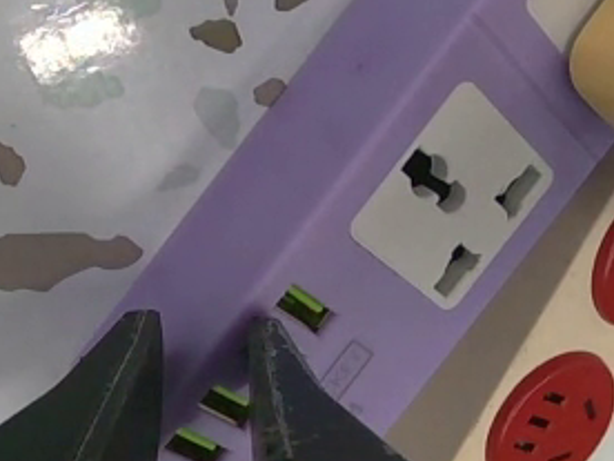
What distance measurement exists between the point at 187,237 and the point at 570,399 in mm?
97

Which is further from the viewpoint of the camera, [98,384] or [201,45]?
[201,45]

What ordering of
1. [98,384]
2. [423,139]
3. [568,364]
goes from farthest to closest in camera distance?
[568,364]
[423,139]
[98,384]

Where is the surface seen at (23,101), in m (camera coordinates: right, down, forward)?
(-0.048, -0.022, 0.144)

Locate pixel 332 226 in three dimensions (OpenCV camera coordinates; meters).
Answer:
(0.004, -0.001, 0.148)

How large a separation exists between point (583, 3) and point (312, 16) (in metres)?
0.049

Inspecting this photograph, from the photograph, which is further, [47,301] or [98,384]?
[47,301]

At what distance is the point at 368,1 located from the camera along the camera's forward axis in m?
0.164

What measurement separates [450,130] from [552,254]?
5.0 centimetres

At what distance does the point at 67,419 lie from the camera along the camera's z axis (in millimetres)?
95

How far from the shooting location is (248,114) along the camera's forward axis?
16.7 cm

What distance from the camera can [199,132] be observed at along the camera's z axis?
6.42 inches

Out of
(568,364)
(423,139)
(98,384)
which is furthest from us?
(568,364)

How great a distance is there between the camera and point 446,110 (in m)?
0.150

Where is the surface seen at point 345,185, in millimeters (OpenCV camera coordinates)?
(6, -8, 146)

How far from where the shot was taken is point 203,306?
0.496 feet

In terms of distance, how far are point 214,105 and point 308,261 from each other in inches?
1.44

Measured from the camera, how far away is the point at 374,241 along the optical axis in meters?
0.154

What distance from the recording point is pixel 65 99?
0.485ft

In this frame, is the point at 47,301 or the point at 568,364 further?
the point at 568,364

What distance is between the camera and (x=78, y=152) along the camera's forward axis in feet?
0.501

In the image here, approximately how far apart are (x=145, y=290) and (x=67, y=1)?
0.183ft
